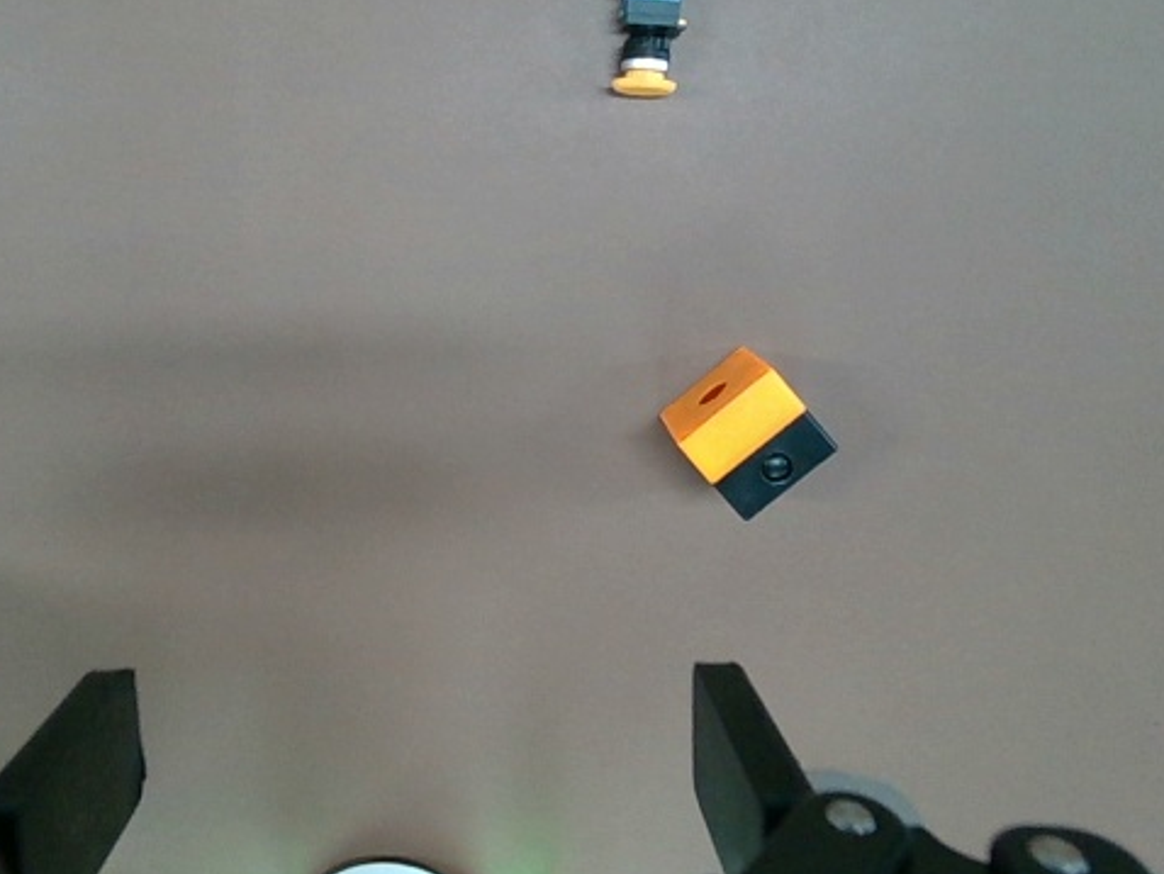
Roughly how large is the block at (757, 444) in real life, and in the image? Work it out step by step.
True size ≈ 8.8 cm
Edges: (702, 377), (790, 485)
Apparent size = sqrt((790 - 702)^2 + (485 - 377)^2) = 139 px
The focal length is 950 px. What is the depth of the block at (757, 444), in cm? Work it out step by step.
Distance = focal length * true size / apparent size = 950 * 8.8 / 139 = 60.1 cm
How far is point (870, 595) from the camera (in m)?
0.645
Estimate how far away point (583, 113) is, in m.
0.594
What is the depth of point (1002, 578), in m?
0.640
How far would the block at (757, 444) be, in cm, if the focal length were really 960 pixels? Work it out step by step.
Distance = focal length * true size / apparent size = 960 * 8.8 / 139 = 60.8 cm
